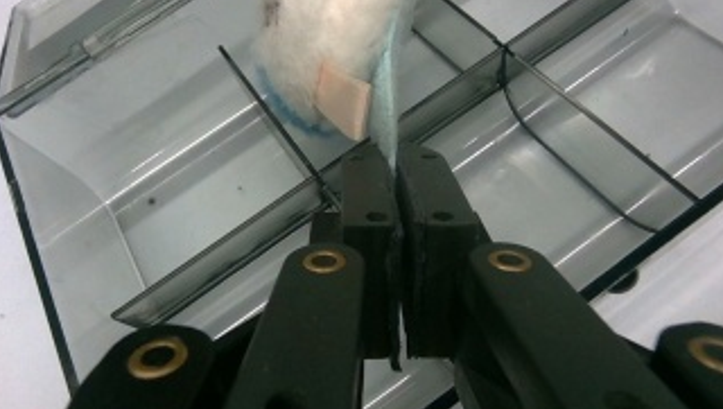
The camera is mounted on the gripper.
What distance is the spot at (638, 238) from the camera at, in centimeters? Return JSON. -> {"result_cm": 12.4}
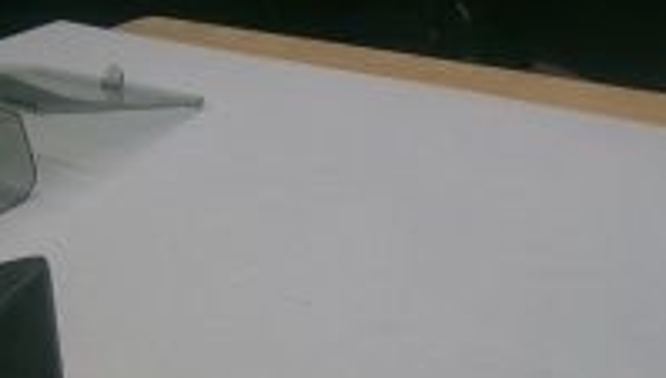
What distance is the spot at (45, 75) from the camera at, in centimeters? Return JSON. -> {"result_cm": 55.9}
